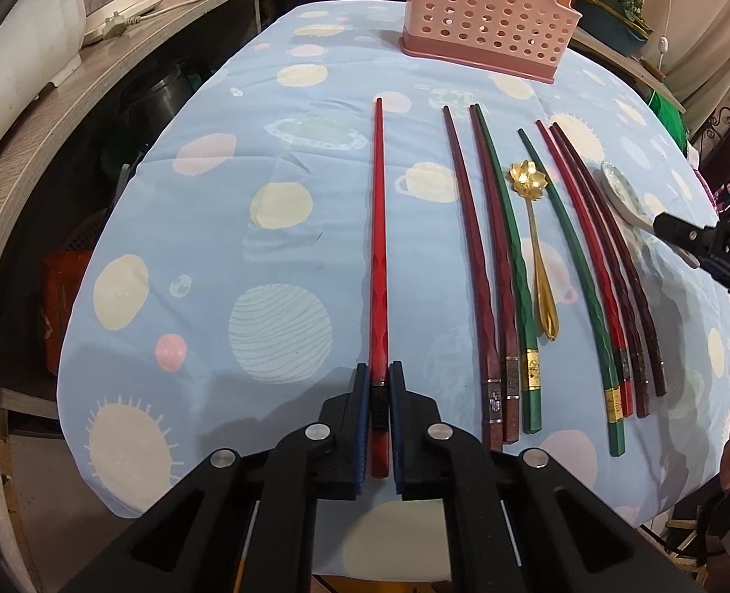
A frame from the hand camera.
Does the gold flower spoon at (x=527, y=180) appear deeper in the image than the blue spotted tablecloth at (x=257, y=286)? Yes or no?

Yes

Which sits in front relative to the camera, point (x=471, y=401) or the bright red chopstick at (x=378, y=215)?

point (x=471, y=401)

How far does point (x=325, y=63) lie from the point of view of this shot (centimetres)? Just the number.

23

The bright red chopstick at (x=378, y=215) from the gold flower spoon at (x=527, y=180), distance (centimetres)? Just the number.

10

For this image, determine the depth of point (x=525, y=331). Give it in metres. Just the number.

0.14

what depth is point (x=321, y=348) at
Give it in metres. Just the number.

0.13

